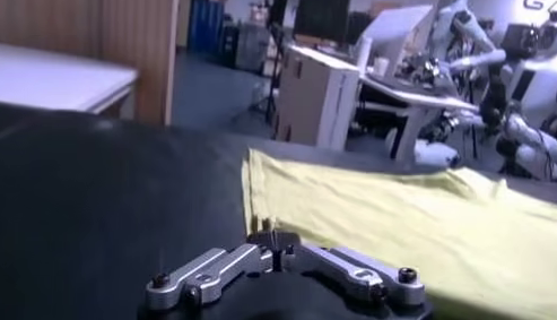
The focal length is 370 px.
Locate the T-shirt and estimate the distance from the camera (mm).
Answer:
(440, 228), 506 mm

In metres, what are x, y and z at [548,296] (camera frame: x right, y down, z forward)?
(0.277, 0.140, 0.399)

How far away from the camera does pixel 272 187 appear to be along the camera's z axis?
528mm

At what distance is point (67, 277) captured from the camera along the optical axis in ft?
0.977

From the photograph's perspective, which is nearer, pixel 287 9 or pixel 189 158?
pixel 189 158

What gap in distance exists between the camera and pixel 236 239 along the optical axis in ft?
1.306

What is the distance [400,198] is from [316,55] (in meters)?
1.065

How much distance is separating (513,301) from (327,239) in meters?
0.188

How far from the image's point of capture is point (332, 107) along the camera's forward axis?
4.374 feet

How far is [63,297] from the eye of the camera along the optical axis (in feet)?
0.918

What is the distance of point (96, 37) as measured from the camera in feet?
4.413

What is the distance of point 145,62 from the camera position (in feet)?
3.826

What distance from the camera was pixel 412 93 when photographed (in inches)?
63.45

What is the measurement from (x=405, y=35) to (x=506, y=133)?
968 millimetres

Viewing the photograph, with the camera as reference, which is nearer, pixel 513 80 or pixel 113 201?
pixel 113 201

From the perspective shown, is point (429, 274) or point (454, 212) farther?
point (454, 212)

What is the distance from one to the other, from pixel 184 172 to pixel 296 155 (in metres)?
0.221

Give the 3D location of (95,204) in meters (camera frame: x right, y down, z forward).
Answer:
(-0.204, 0.049, 0.403)
